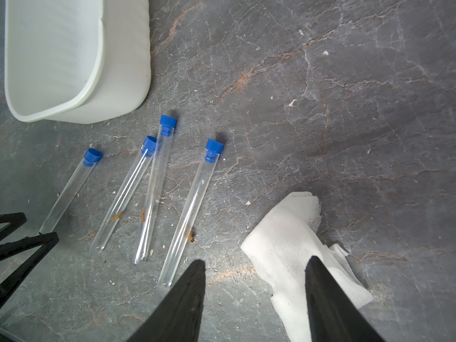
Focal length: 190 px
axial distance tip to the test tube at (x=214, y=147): 11 cm.
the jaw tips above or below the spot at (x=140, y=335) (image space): Above.
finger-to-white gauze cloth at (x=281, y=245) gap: 5 cm.
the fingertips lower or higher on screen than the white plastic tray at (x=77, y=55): Lower.
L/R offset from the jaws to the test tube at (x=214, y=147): 4 cm to the left.
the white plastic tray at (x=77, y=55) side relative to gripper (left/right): Left.
